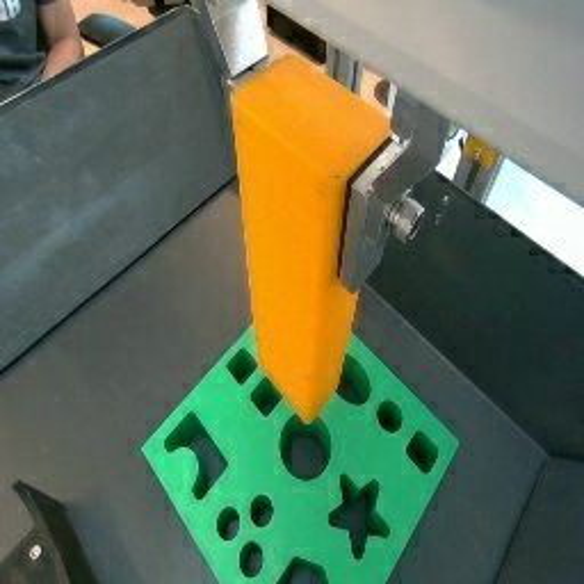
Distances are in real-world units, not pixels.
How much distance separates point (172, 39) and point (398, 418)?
0.53 meters

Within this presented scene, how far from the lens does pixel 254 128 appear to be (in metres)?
0.12

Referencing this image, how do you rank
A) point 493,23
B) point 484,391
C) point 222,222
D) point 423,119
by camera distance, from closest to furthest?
point 493,23 < point 423,119 < point 484,391 < point 222,222

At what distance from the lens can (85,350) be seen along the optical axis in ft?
1.53

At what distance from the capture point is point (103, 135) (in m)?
0.51

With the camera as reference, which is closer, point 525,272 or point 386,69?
point 386,69

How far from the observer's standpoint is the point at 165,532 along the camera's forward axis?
1.213 feet

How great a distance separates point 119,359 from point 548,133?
0.48 m

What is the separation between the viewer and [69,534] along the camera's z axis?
1.162ft

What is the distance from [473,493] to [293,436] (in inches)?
7.88

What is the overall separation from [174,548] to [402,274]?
354 mm

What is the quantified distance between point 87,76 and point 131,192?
5.20 inches

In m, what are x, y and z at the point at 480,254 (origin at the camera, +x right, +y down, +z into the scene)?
(0.207, -0.030, 0.376)

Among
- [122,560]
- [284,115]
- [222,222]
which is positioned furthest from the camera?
[222,222]

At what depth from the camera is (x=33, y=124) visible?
1.534 feet

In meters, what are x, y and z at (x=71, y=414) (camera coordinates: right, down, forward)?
(-0.259, 0.111, 0.428)

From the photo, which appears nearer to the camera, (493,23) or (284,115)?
(493,23)

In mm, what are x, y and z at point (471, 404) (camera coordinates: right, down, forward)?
(223, 102, 426)

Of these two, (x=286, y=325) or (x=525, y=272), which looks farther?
(x=525, y=272)

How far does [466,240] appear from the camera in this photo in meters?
0.38

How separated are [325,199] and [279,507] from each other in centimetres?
28.3

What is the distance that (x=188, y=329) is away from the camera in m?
0.48

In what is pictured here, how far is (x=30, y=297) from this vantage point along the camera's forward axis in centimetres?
46.8
